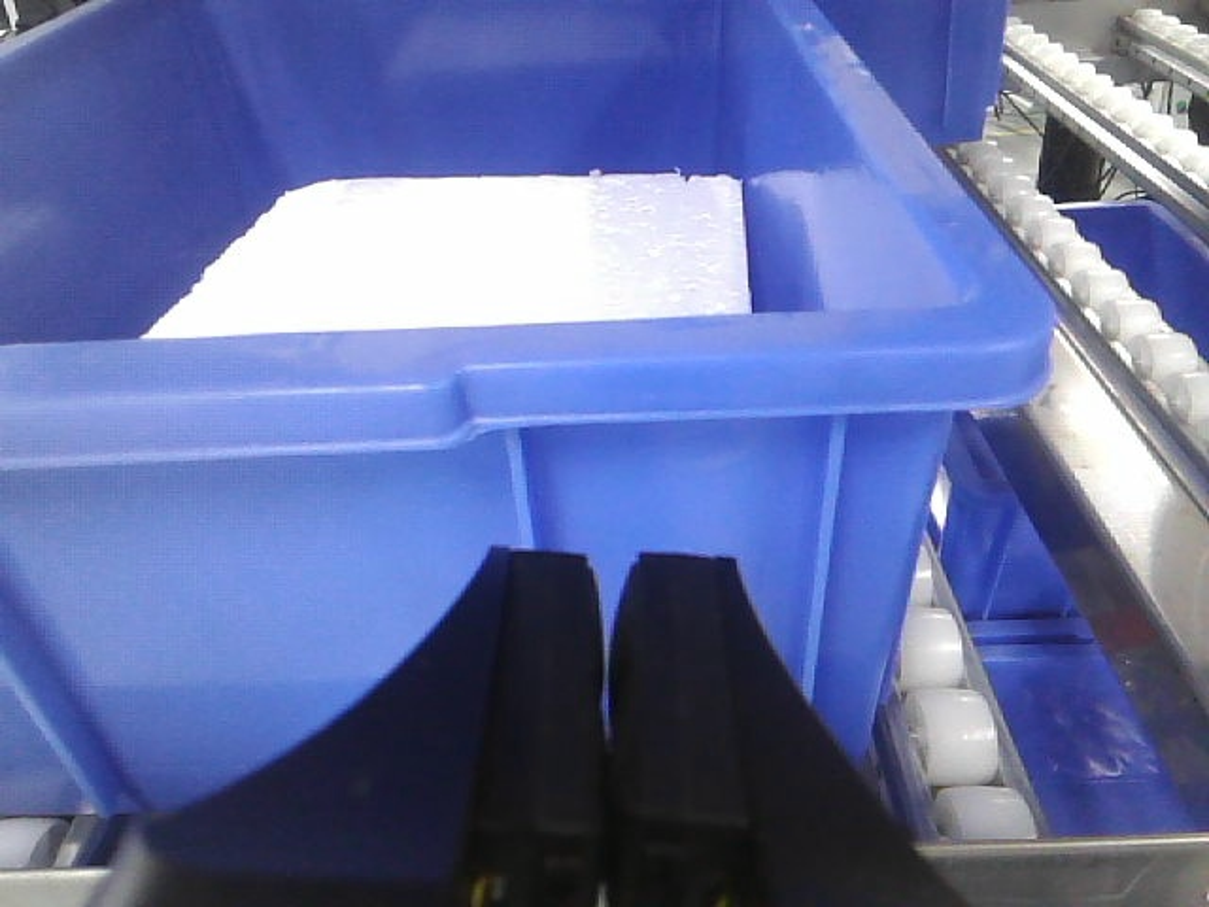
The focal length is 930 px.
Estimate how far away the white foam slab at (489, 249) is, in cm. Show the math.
Real size ≈ 25.4 cm
Opposite edges: (215, 260), (745, 239)
Apparent size = √((745 − 215)² + (260 − 239)²) = 530 px
Distance from the camera = focal length × real size / apparent size = 930 × 25.4 / 530 = 44.6 cm
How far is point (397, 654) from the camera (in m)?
0.242
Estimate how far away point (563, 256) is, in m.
0.430
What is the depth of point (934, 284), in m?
0.198
